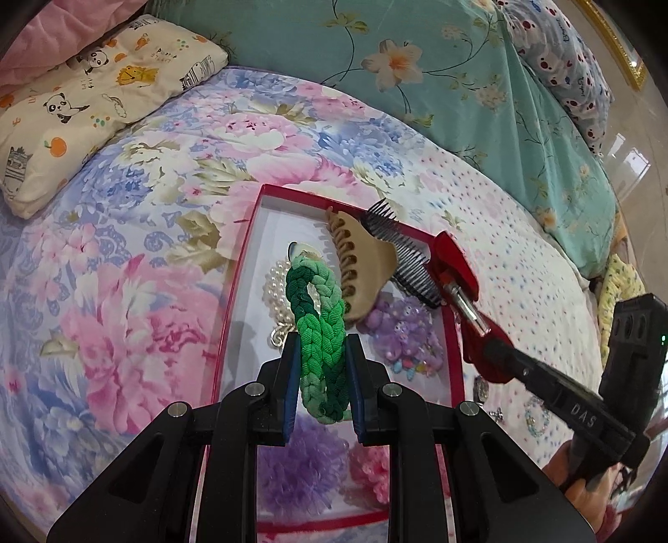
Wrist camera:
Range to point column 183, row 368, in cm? Somewhere near 15.8cm.
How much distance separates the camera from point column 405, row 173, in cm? 39.0cm or so.
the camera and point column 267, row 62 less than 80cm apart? yep
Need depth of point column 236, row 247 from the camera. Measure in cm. It's roughly 22.2cm from the lens.
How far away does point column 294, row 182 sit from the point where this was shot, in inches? 11.4in.
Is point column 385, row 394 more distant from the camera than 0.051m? yep
